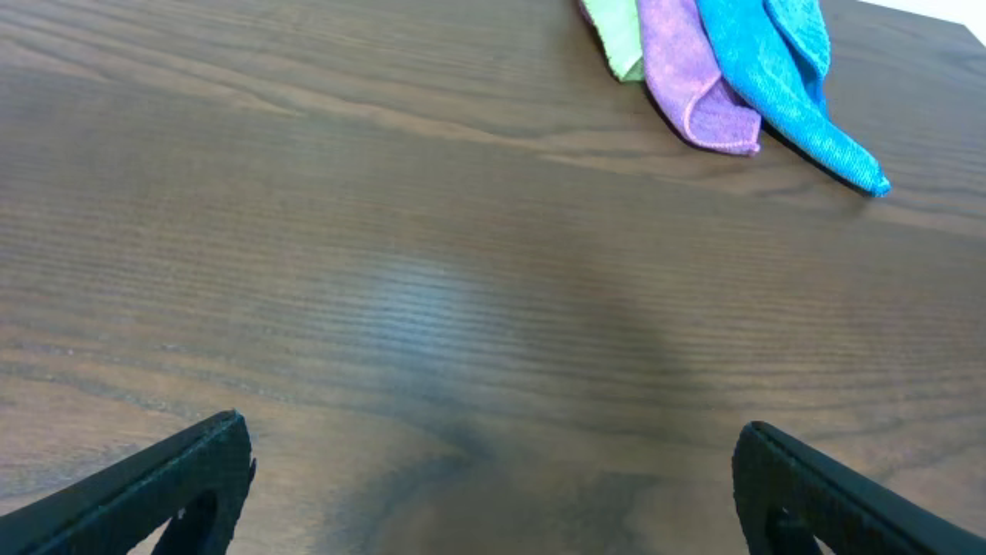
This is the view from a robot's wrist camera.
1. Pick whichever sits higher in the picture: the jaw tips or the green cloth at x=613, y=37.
The green cloth at x=613, y=37.
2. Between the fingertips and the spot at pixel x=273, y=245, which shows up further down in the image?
The fingertips.
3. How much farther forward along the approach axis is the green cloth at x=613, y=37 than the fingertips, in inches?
12.5in.
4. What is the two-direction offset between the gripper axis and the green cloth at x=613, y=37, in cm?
8.6cm right / 7.8cm up.
